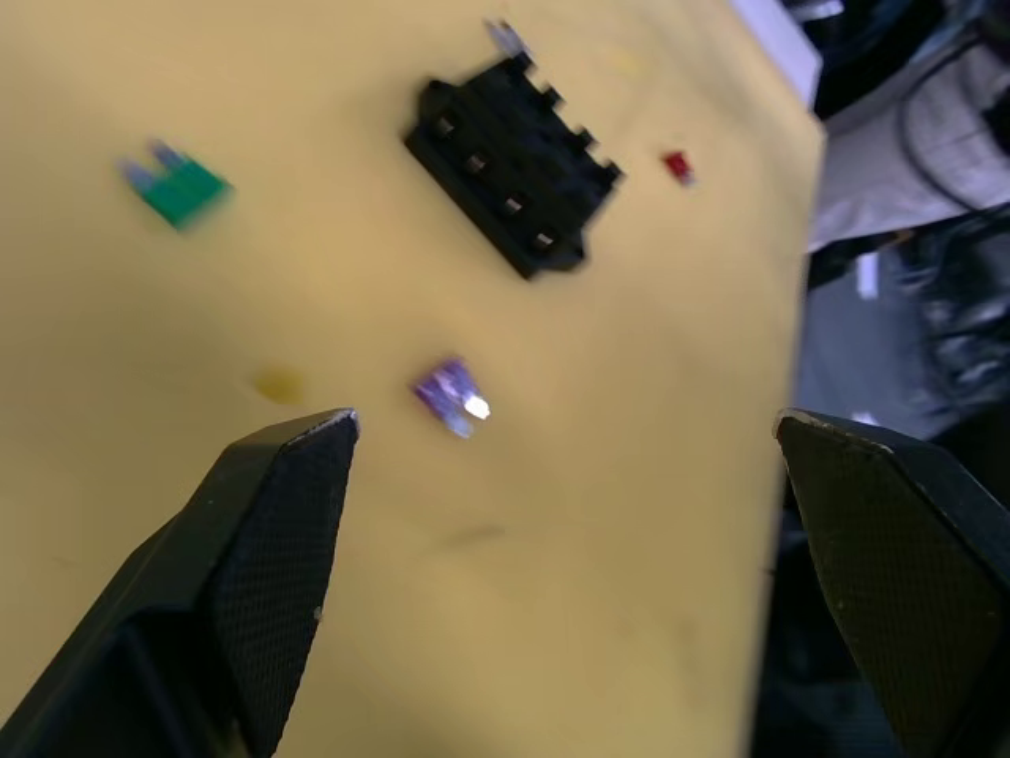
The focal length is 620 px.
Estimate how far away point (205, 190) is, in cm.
15.5
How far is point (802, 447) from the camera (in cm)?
9.6
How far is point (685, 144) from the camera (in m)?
0.35
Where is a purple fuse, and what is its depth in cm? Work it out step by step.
Pixel: (453, 395)
Edge pixels: (431, 371), (477, 419)
Size in the image = √((477 − 431)² + (419 − 371)²) = 66 px
True size ≈ 2.0 cm
Distance from the camera = focal length × true size / size in the image = 620 × 2.0 / 66 = 18.8 cm
